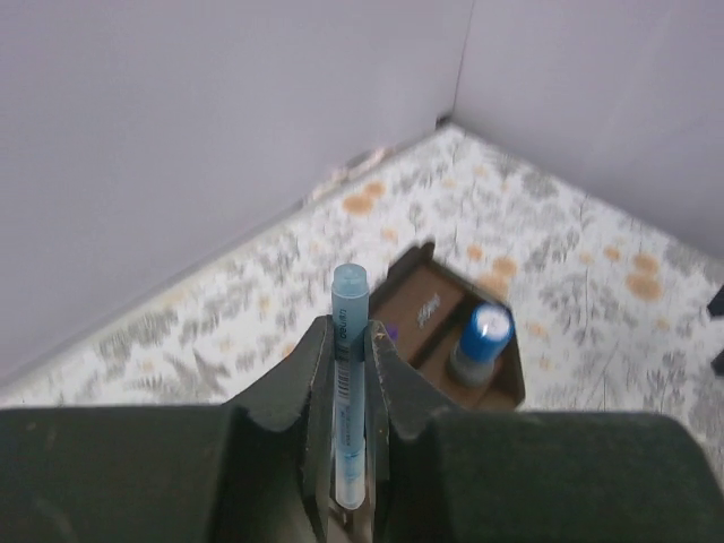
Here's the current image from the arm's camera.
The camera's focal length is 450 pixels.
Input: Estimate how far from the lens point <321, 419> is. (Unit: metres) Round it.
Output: It's 0.09 m away.
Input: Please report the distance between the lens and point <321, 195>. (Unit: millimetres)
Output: Approximately 621 mm.
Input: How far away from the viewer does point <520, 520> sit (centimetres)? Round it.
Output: 3 cm, roughly.
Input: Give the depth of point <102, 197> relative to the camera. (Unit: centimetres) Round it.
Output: That's 40 cm.
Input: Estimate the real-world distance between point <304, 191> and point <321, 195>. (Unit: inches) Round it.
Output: My estimate is 1 in.
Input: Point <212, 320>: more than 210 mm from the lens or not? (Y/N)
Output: Y
